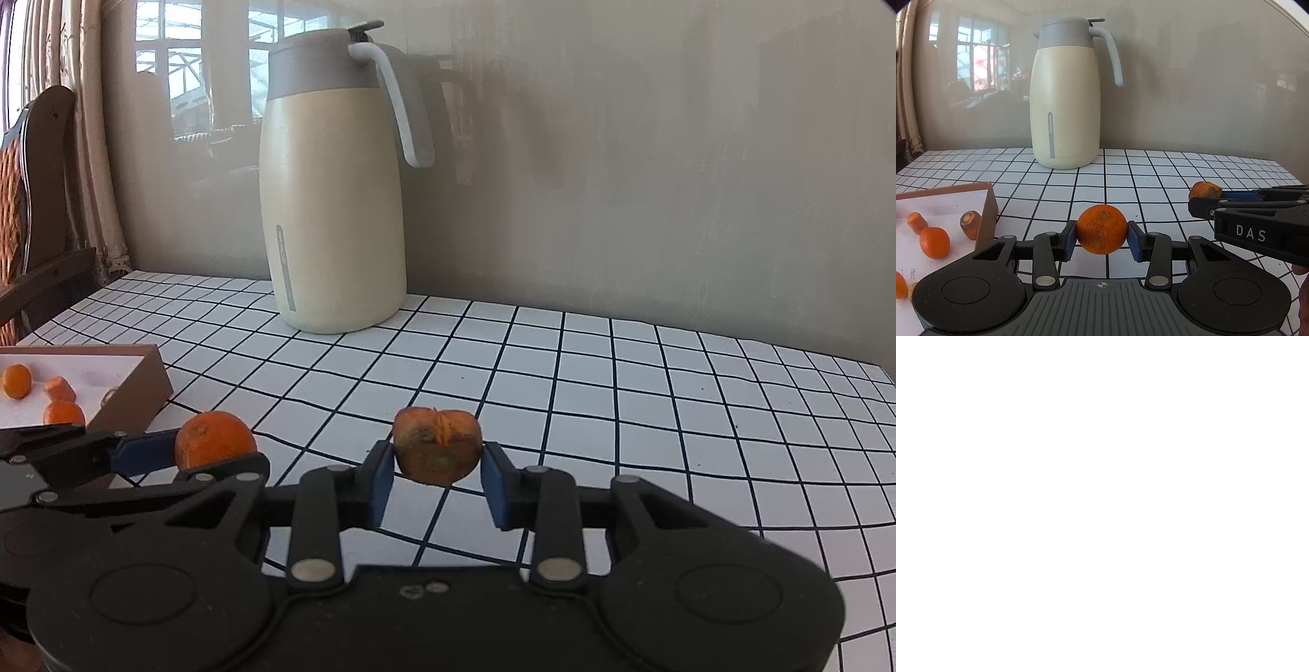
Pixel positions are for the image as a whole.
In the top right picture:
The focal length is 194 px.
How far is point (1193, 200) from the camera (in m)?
0.16
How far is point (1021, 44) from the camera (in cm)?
34.1
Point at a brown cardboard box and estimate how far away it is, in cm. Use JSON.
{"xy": [986, 206], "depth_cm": 18.2}
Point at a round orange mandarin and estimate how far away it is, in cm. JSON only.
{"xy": [1101, 229], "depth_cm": 13.1}
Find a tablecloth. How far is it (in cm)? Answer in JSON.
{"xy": [1154, 181], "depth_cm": 32.2}
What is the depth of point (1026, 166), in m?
0.35
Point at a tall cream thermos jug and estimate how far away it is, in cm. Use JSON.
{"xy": [1066, 103], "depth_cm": 28.6}
